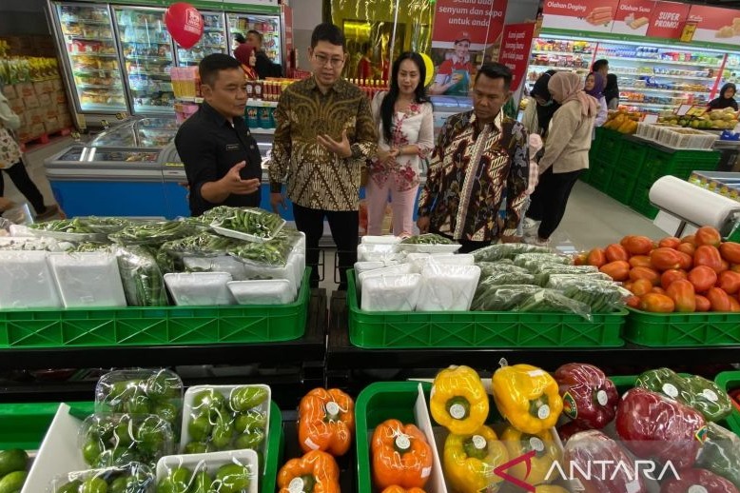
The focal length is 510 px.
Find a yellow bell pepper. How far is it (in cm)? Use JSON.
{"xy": [527, 397], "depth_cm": 69.7}
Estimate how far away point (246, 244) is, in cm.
86.8
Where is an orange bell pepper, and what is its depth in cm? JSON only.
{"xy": [326, 421], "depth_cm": 74.4}
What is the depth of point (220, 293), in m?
0.816
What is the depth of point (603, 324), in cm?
88.5
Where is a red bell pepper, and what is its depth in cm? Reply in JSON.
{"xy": [659, 427], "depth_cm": 67.3}
